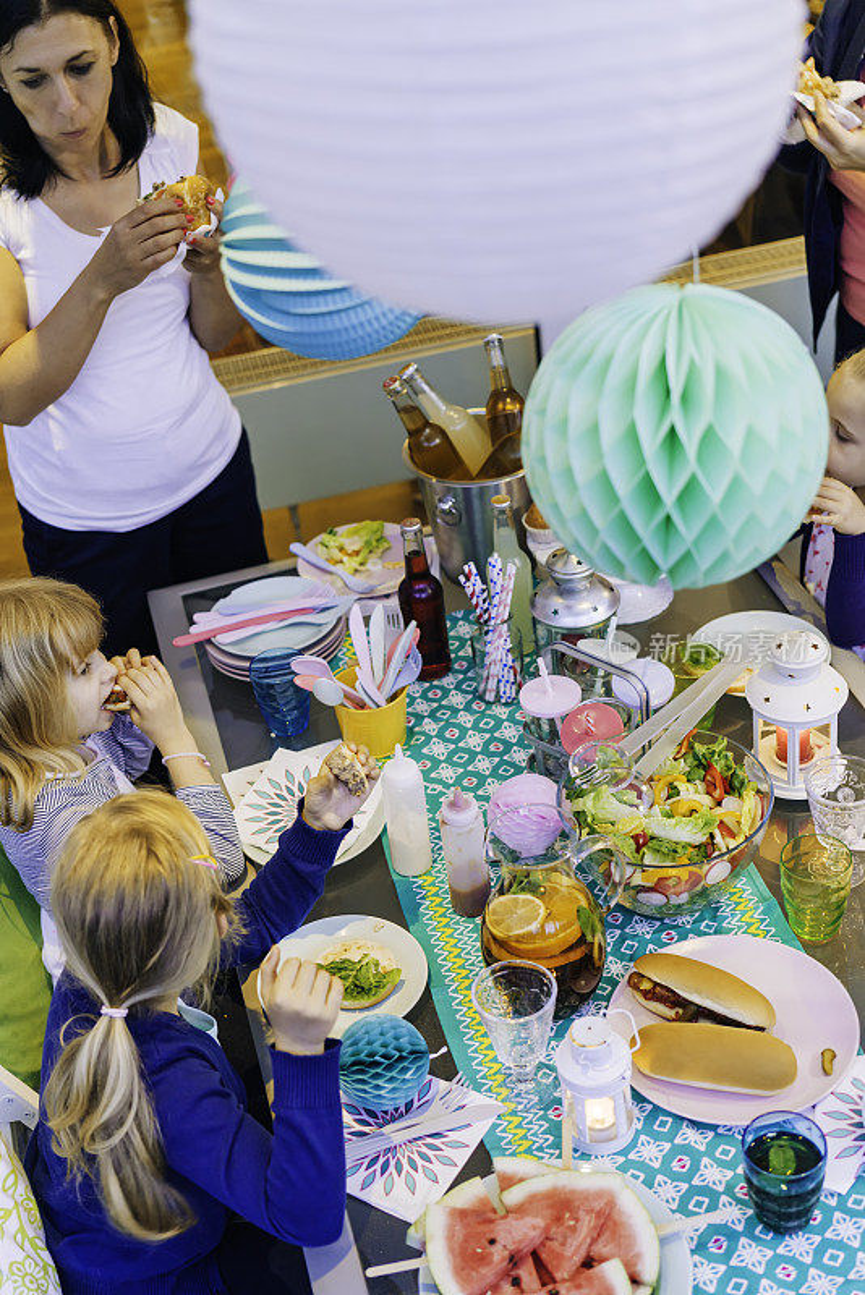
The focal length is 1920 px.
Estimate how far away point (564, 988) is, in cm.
215.7
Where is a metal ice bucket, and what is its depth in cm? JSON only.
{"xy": [468, 513], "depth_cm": 277.0}
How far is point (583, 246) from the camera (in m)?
1.50
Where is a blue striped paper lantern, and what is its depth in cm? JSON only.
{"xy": [298, 290], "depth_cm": 218.3}
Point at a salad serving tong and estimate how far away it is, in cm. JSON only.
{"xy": [658, 730], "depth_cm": 237.6}
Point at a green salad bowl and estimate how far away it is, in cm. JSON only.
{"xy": [692, 874], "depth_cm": 221.0}
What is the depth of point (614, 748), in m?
2.37
